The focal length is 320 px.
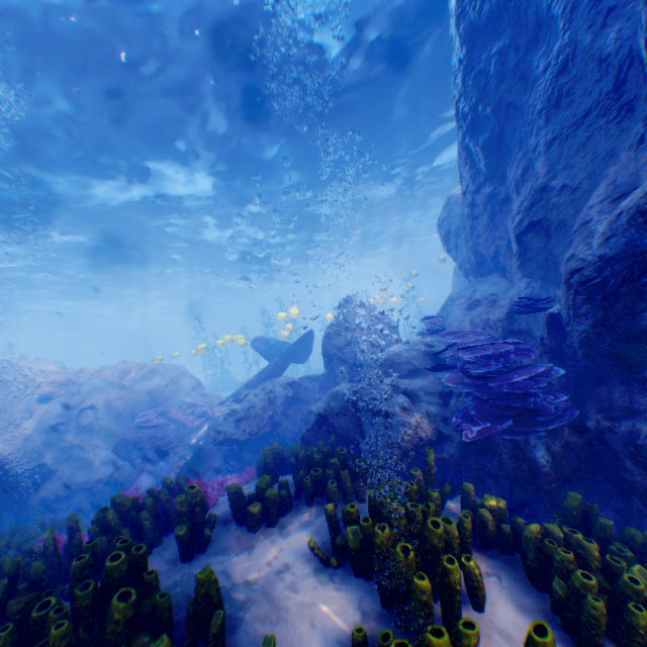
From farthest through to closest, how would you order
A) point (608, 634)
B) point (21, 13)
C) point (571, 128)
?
point (21, 13) > point (571, 128) > point (608, 634)

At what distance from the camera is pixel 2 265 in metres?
23.0

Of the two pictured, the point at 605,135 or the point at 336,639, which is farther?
the point at 605,135

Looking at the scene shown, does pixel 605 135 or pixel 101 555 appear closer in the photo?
pixel 101 555

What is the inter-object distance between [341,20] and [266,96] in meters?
3.53

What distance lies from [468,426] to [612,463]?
179cm

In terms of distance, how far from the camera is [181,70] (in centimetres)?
1004

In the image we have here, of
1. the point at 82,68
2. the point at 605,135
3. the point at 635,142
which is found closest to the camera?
the point at 635,142

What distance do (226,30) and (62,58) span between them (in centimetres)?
464

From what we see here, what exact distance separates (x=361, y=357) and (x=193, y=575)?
759 centimetres

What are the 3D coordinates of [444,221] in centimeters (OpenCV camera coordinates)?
(466, -392, 1248)

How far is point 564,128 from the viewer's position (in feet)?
18.6

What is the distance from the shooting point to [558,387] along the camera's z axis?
5516mm

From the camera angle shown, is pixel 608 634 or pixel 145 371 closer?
pixel 608 634

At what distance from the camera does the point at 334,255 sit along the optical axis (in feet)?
122

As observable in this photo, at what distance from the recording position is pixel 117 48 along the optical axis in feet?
29.5

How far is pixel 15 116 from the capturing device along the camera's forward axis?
35.0 ft

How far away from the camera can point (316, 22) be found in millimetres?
9281

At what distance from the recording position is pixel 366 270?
166 ft

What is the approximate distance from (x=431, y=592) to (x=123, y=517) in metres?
3.69

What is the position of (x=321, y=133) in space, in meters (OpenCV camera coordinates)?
(-0.07, -8.46, 14.44)

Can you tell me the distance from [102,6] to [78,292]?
109 feet

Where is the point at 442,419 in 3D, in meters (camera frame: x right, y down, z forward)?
(2.15, 1.73, 5.86)
